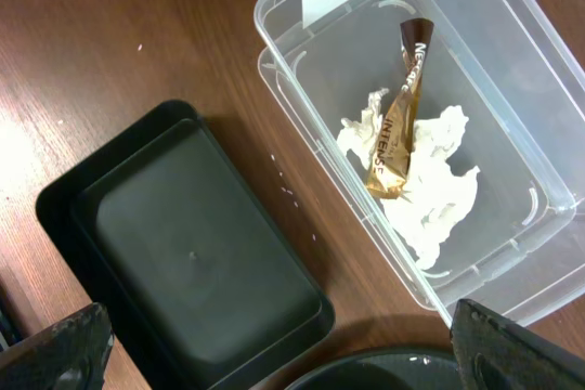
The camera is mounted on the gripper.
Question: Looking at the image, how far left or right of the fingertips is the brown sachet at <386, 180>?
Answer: From here, 9.6 cm to the right.

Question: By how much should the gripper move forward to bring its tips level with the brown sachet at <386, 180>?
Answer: About 23.6 cm.

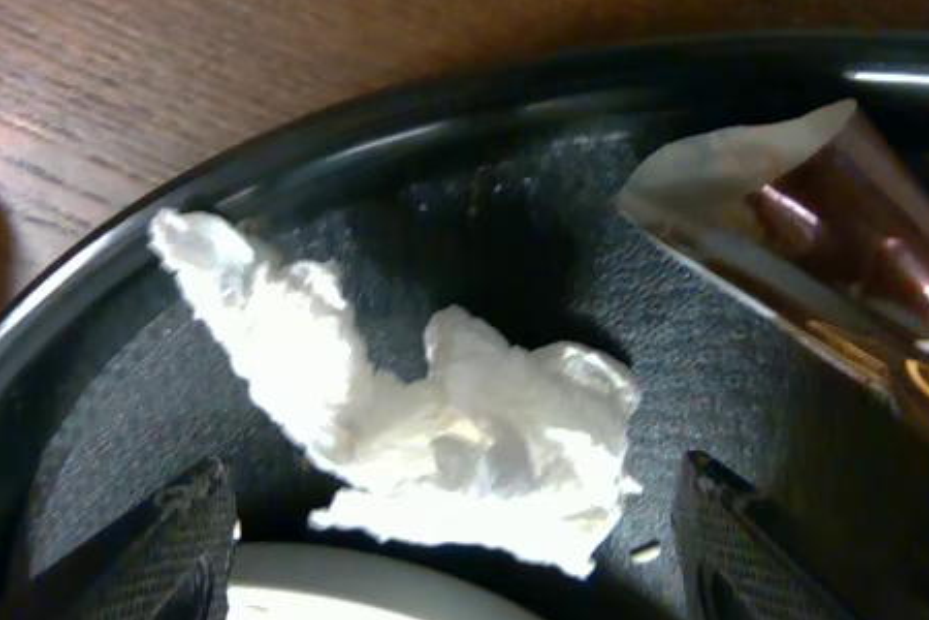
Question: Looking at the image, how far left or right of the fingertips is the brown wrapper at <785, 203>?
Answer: From here, 3.3 cm to the right.

